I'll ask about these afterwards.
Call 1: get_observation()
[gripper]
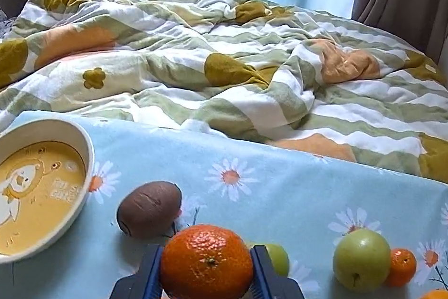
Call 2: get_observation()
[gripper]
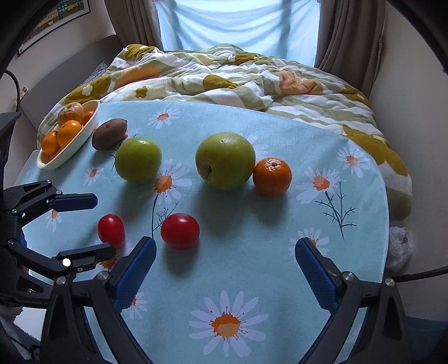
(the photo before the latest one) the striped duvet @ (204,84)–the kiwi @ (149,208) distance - 50.3 cm
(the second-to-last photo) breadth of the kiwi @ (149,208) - 5.4 cm
